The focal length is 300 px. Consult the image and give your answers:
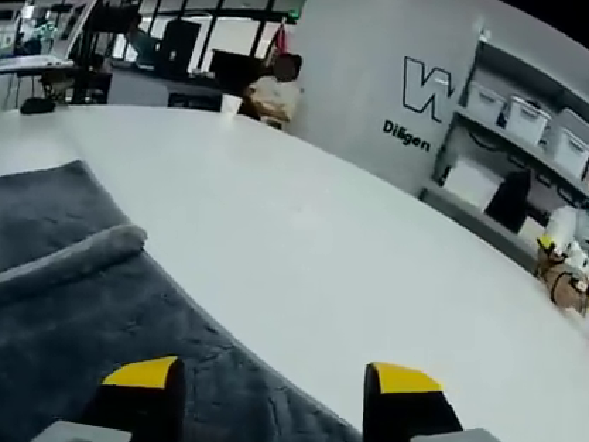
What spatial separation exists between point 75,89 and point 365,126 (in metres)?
2.410

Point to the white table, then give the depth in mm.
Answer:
(362, 285), 331 mm

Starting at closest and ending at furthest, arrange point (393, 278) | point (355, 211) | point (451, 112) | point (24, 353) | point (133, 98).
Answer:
point (24, 353), point (393, 278), point (355, 211), point (451, 112), point (133, 98)

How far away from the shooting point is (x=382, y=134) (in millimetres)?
2580

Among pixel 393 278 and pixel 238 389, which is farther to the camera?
pixel 393 278

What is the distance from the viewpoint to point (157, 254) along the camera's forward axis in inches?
9.83

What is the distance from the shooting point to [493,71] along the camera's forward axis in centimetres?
184.5

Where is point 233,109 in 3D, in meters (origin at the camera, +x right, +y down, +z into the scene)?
(-0.212, -0.405, 1.010)

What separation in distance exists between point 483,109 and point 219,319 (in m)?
2.215

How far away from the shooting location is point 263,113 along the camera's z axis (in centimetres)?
233.0

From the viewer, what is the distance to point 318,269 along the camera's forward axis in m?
0.331

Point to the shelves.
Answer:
(545, 130)

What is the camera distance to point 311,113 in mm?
2776

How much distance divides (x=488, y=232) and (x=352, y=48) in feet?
6.594

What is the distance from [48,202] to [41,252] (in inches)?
3.39

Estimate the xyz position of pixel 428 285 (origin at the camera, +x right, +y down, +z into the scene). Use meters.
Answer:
(0.194, 0.091, 0.391)

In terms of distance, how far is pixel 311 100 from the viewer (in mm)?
2747

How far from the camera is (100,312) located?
16.5 cm

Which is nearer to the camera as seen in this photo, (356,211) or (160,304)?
(160,304)
